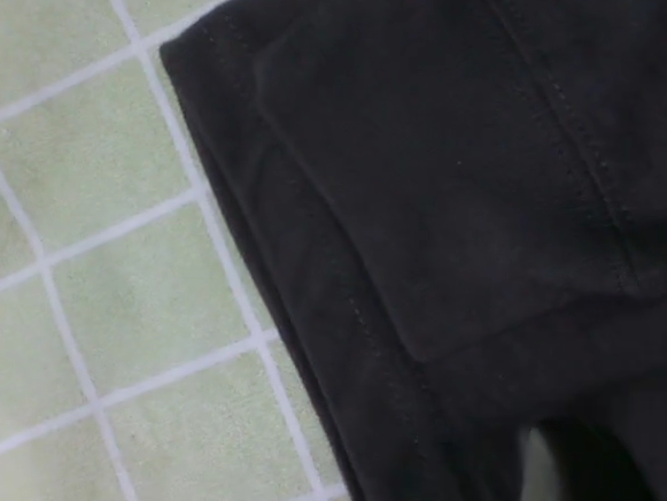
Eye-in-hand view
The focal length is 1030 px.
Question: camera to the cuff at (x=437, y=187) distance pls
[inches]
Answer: About 8.7 inches.

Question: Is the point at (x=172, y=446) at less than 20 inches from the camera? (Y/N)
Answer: Y.

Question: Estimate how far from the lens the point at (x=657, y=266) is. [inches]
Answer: About 7.9 inches.

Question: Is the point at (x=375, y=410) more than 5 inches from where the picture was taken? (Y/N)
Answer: Y.

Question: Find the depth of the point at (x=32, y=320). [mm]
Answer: About 255 millimetres.

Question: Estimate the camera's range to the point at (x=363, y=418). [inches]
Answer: About 9.1 inches.

